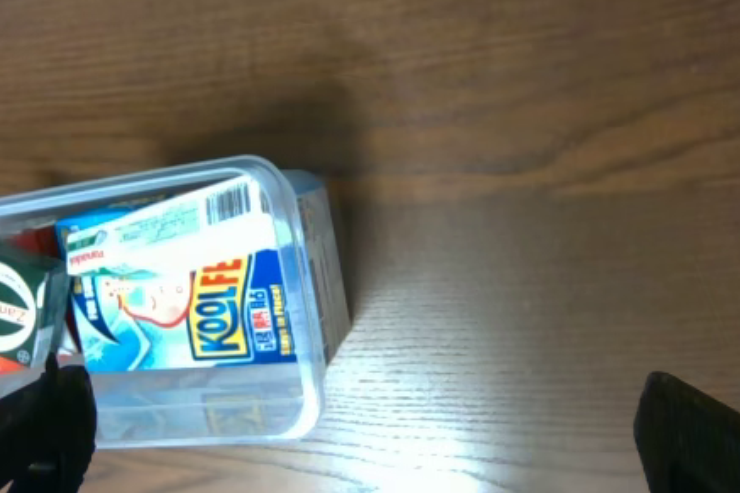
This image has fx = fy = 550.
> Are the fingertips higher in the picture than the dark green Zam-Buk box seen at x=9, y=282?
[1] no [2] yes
[1] no
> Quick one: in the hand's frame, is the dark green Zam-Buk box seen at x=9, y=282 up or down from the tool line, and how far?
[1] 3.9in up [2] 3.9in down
[2] 3.9in down
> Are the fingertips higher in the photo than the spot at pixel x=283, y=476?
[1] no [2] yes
[2] yes
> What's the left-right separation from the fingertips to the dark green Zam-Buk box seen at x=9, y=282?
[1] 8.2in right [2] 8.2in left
[2] 8.2in left
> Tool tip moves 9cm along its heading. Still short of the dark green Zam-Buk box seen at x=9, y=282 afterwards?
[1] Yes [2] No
[1] Yes
